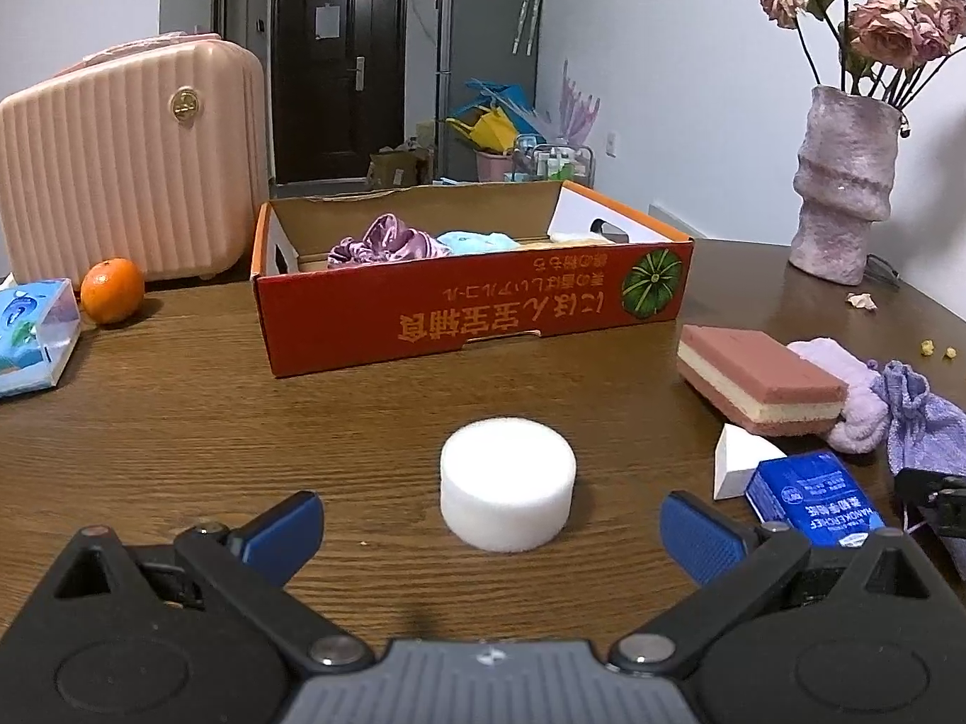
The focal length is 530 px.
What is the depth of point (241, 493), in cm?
23.7
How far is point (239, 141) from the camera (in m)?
0.416
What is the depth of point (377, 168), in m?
3.900
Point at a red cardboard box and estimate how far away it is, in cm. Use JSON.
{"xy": [468, 318], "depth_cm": 35.5}
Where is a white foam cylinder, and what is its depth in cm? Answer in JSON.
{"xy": [507, 484], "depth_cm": 21.0}
